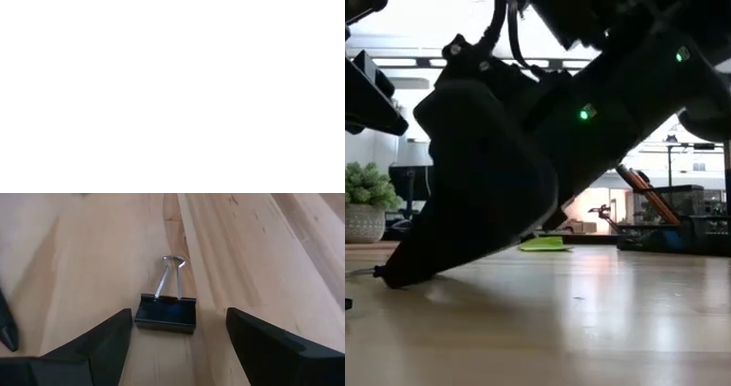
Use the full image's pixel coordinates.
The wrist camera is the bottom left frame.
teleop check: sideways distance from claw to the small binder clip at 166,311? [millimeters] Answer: left by 10 millimetres
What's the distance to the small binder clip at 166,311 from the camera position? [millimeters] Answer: about 99 millimetres
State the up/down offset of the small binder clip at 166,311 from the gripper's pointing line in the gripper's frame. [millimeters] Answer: up by 6 millimetres
